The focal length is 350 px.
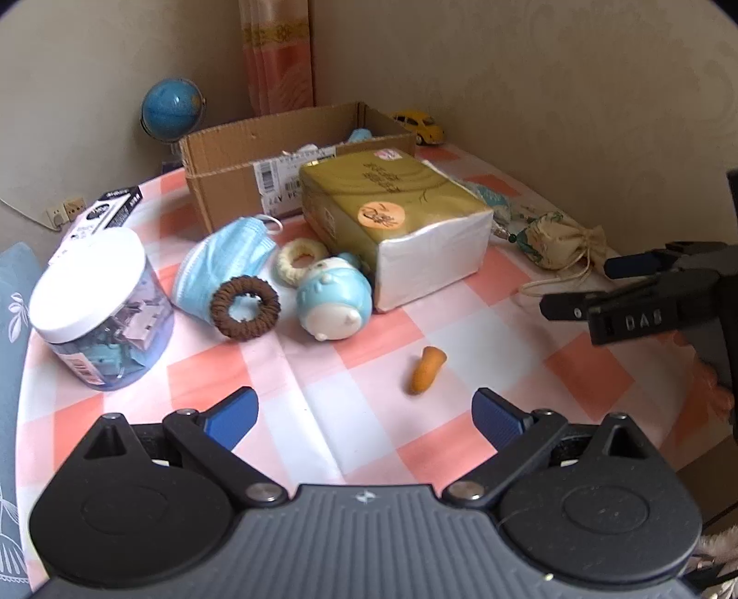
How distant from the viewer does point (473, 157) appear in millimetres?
430

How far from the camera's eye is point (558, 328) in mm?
220

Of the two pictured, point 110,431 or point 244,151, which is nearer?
point 110,431

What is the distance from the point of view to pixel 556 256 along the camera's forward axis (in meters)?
0.250

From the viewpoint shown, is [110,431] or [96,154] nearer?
[110,431]

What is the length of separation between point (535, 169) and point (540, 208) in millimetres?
63

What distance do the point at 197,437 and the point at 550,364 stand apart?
8.12 inches

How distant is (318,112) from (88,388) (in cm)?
38.3

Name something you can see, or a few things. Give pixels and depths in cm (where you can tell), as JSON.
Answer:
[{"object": "blue-white toy", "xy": [334, 304], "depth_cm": 18.9}, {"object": "white-lidded jar", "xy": [96, 304], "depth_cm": 15.2}, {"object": "black-white carton", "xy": [106, 216], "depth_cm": 31.2}, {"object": "blue face mask", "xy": [225, 262], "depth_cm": 22.4}, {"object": "brown hair ring", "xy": [245, 307]}, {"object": "open cardboard box", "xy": [230, 152], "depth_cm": 35.5}]

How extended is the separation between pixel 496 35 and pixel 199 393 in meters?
0.490

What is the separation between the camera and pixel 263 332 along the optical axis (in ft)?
0.709

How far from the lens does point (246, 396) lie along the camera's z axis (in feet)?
0.406

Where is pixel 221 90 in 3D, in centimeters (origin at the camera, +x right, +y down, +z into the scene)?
(-51.1, -78.6, 96.3)

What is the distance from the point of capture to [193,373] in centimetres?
20.0

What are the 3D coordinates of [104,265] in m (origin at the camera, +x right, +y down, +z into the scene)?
(-0.166, -0.028, 0.172)

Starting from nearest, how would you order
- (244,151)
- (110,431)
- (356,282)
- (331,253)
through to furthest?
1. (110,431)
2. (356,282)
3. (331,253)
4. (244,151)

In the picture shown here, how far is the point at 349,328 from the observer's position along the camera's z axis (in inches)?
7.86

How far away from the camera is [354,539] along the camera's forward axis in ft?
0.159
